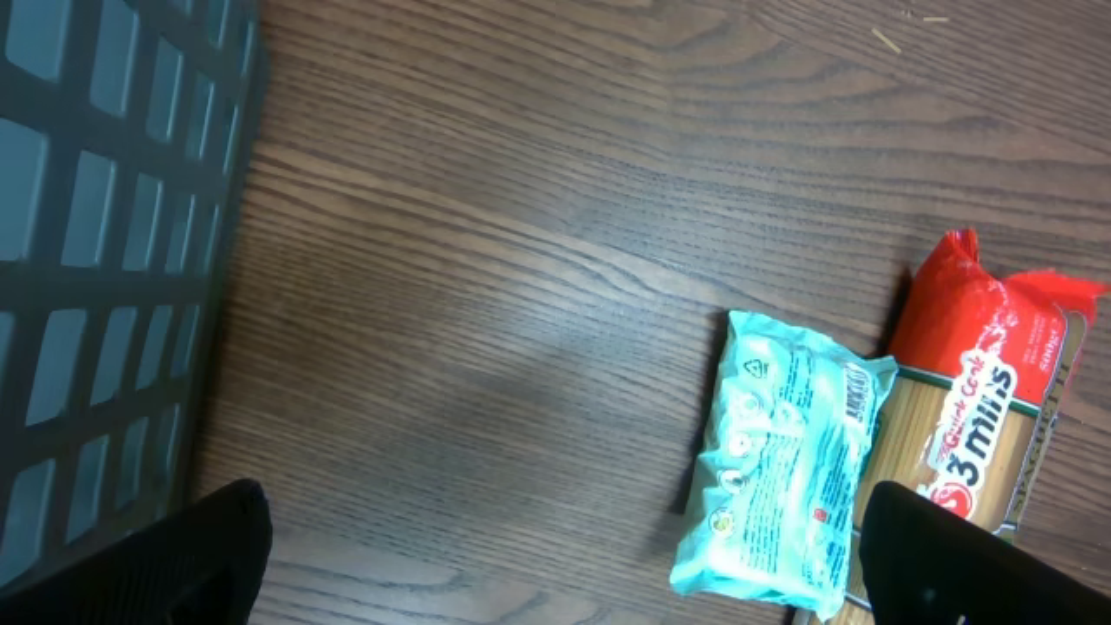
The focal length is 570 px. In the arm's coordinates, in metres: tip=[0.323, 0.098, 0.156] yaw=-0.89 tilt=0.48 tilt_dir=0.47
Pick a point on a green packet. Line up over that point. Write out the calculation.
Green packet: pixel (801, 393)
Spot straight below the gripper: (517, 390)
Gap right in the picture ≈ 0.126 m
Gap up in the picture ≈ 0.001 m
Picture right, in the arm's axes = (cos(yaw), sin(yaw)) = (cos(-0.89), sin(-0.89)) = (0.629, -0.777)
Picture up, in the arm's axes = (-sin(yaw), cos(yaw)) = (0.777, 0.629)
Move = gap right · picture right + gap up · picture up = 0.126 · (0.629, -0.777) + 0.001 · (0.777, 0.629) = (0.080, -0.097) m
Target = tip + move = (0.323, 0.098) + (0.080, -0.097) = (0.403, 0.001) m
Distance to move = √(0.080² + (-0.097)²) = 0.126 m
Lined up already (within 0.02 m)? 0.126 ≥ 0.02, so no
